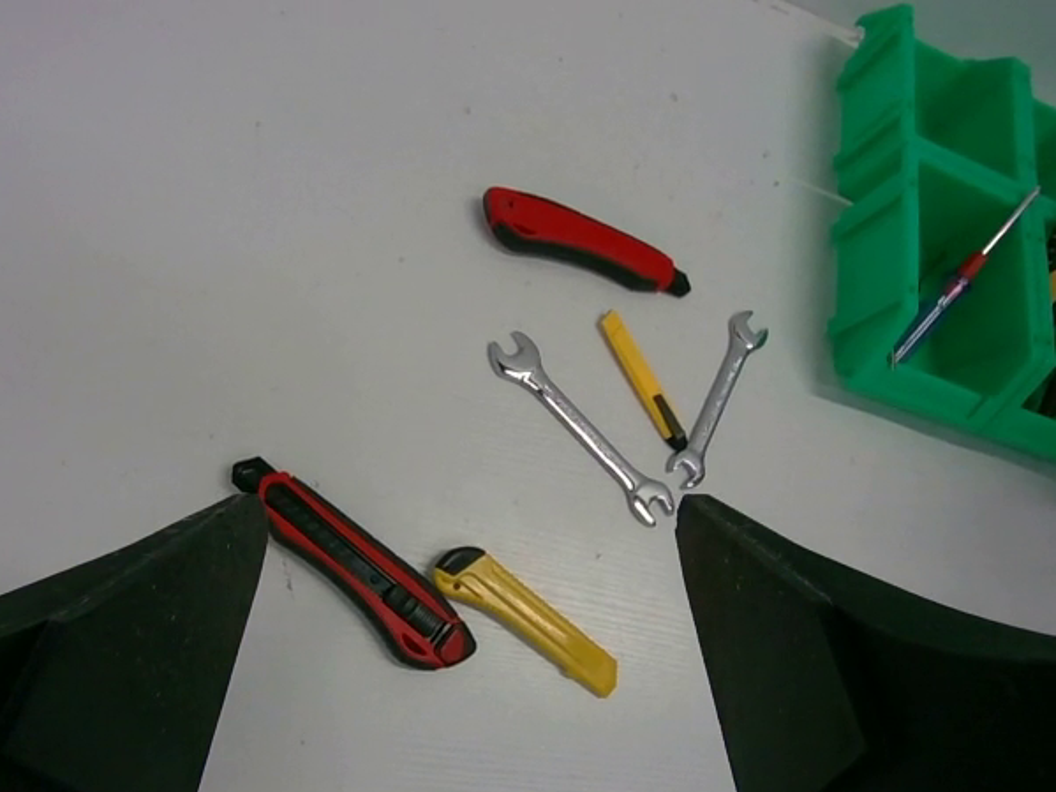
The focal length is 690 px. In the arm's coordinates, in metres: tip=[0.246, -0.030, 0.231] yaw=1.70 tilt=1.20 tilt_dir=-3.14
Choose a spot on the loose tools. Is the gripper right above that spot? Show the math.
Loose tools: pixel (360, 565)
Spot straight below the gripper: (359, 585)
Gap right in the picture ~ -0.001 m
Gap up in the picture ~ 0.010 m
Picture right, in the arm's axes = (cos(yaw), sin(yaw)) = (cos(1.70), sin(1.70)) = (-0.129, 0.992)
Picture up, in the arm's axes = (-sin(yaw), cos(yaw)) = (-0.992, -0.129)
Move = gap right * picture right + gap up * picture up = -0.001 * (-0.129, 0.992) + 0.010 * (-0.992, -0.129) = (-0.010, -0.002) m
Target = tip + move = (0.246, -0.030) + (-0.010, -0.002) = (0.236, -0.032) m
Distance to move = sqrt((-0.010)**2 + (-0.002)**2) = 0.010 m
Lined up (within 0.02 m)? 0.010 < 0.02, so yes
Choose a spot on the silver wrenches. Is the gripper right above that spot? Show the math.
Silver wrenches: pixel (572, 429)
Spot straight below the gripper: (359, 585)
Gap right in the picture ~ 0.129 m
Gap up in the picture ~ 0.098 m
Picture right, in the arm's axes = (cos(yaw), sin(yaw)) = (cos(1.70), sin(1.70)) = (-0.129, 0.992)
Picture up, in the arm's axes = (-sin(yaw), cos(yaw)) = (-0.992, -0.129)
Move = gap right * picture right + gap up * picture up = 0.129 * (-0.129, 0.992) + 0.098 * (-0.992, -0.129) = (-0.114, 0.115) m
Target = tip + move = (0.246, -0.030) + (-0.114, 0.115) = (0.132, 0.085) m
Distance to move = sqrt((-0.114)**2 + 0.115**2) = 0.162 m
Lined up (within 0.02 m)? 0.162 >= 0.02, so no
